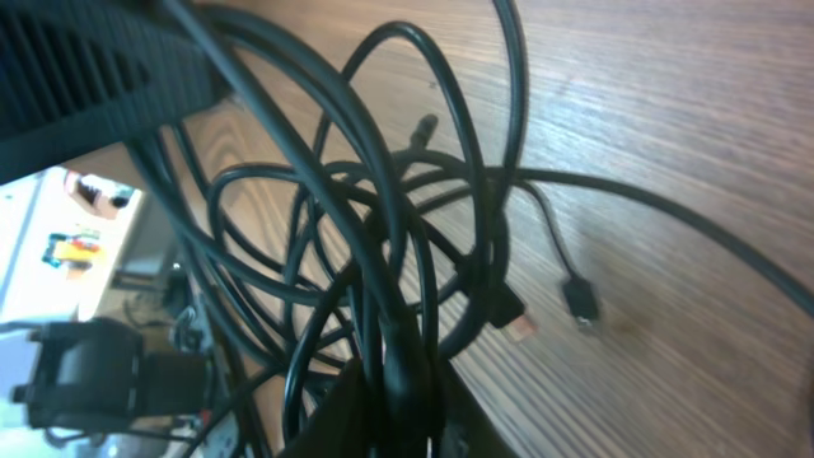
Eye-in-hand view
What's the grasp width for the small plug near (578, 290)?
0.014 m
Guess the length of the small plug near (578, 290).
Options: 0.028 m | 0.009 m | 0.016 m | 0.049 m
0.028 m
